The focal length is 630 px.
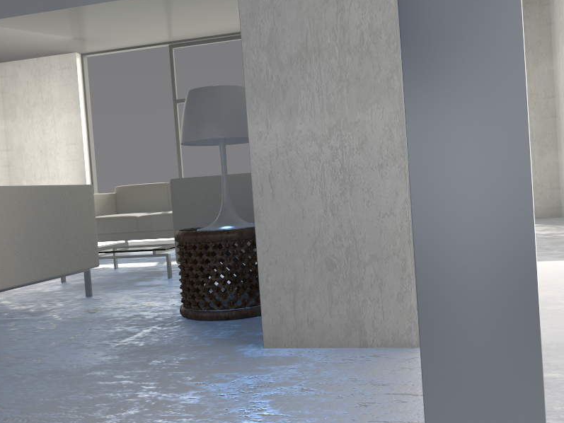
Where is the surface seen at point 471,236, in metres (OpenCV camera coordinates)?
(0.16, 0.02, 0.53)

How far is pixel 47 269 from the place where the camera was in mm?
2979

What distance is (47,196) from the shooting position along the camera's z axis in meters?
3.01

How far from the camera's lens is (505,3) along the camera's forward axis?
51cm

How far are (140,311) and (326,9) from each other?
1.60m

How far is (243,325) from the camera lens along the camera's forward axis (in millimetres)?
2335

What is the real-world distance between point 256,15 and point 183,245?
102cm

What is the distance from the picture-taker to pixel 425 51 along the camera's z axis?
53cm

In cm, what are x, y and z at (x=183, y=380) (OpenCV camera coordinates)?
(-26, 45, 169)

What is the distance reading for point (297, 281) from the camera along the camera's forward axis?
1.93m

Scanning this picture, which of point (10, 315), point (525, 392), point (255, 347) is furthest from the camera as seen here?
point (10, 315)

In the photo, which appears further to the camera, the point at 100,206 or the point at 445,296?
the point at 100,206

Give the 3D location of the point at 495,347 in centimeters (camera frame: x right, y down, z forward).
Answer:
(18, 12, 53)

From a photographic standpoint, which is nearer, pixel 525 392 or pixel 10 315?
pixel 525 392

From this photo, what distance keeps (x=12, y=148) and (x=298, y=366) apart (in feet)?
26.3

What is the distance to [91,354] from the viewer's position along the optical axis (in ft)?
6.79

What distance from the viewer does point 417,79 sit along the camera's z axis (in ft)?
1.76

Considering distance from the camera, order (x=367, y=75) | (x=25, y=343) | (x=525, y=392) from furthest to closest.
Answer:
(x=25, y=343) → (x=367, y=75) → (x=525, y=392)

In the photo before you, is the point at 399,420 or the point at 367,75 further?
the point at 367,75

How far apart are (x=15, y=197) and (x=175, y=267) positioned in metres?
1.81

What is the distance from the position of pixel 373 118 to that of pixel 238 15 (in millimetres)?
5641

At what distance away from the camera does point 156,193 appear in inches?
242

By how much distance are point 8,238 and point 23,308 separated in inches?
21.6
